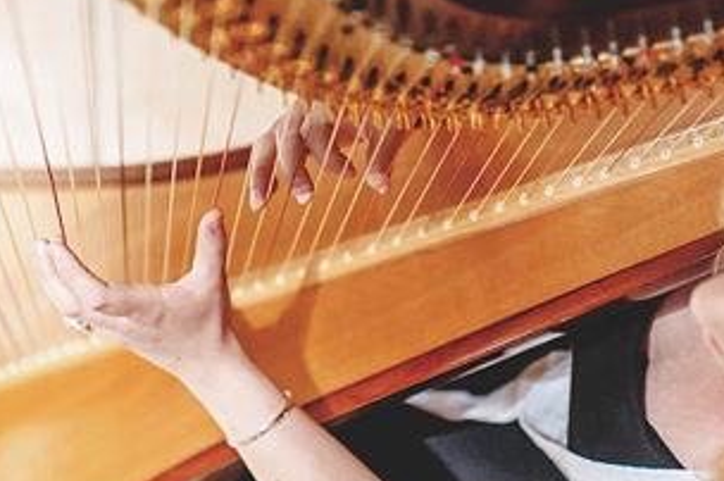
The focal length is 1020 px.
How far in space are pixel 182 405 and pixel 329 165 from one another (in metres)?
0.34

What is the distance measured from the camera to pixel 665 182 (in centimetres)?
119

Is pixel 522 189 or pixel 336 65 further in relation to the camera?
pixel 522 189

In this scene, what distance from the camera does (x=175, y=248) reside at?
127 centimetres

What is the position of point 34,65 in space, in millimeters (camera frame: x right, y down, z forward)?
(-605, -323, 1838)

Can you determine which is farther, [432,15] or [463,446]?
[463,446]

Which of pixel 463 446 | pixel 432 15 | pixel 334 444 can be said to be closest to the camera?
pixel 432 15

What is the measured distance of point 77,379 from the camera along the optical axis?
1226 mm

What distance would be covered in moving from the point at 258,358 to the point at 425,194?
28cm

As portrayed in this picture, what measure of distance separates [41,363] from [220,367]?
29 centimetres

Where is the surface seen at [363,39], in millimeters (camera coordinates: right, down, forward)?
(1, -144, 721)

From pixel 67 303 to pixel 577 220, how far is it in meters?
0.59

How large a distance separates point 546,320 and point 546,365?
23 cm

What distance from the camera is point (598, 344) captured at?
4.23ft

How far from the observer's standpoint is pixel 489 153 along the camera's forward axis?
123 cm

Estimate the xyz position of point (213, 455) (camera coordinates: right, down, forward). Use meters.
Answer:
(-0.17, 0.25, 1.18)

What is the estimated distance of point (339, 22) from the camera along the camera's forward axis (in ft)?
2.26

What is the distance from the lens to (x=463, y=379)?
1.38 metres

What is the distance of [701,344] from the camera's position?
119 cm

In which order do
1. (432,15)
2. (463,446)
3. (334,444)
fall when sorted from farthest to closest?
1. (463,446)
2. (334,444)
3. (432,15)

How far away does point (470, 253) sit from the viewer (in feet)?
4.02

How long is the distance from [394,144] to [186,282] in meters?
0.29

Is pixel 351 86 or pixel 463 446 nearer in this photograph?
pixel 351 86
